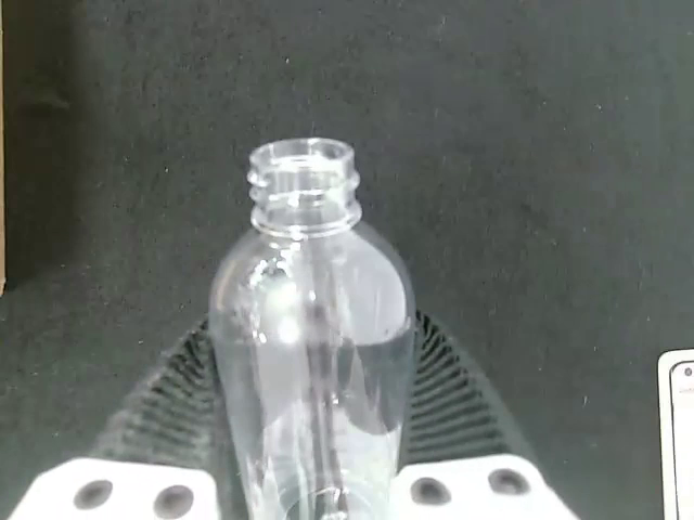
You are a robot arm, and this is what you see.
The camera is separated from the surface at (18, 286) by 21.0 cm.
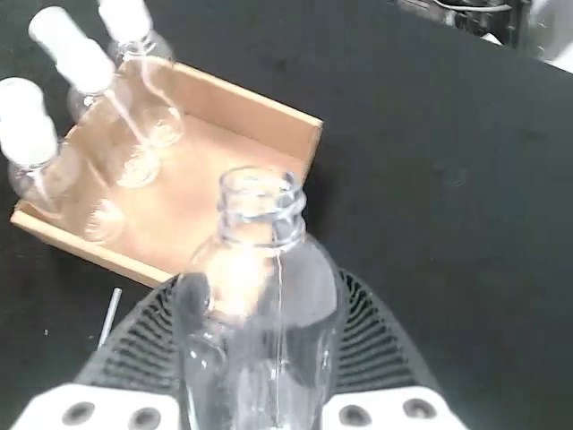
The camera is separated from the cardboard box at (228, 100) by 30.5 cm.
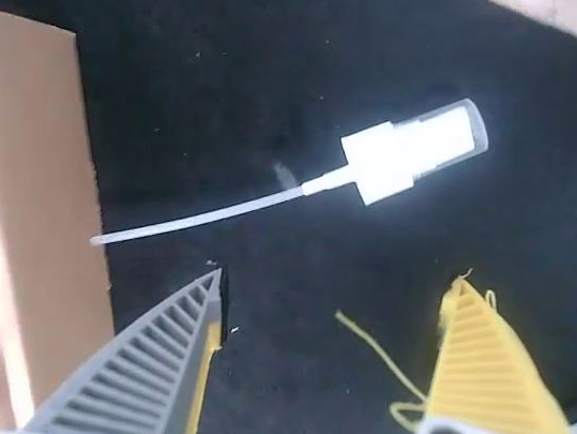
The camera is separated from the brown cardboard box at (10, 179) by 14.6 cm.
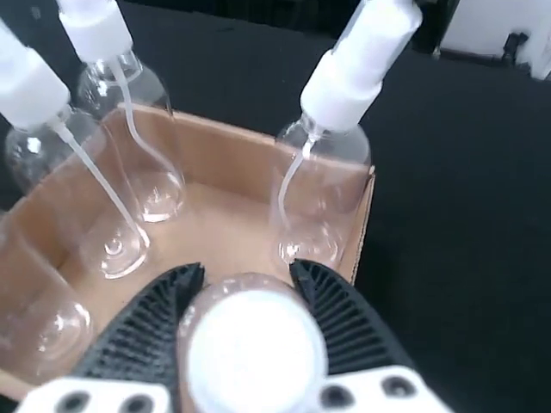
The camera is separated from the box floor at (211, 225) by 23.0 cm.
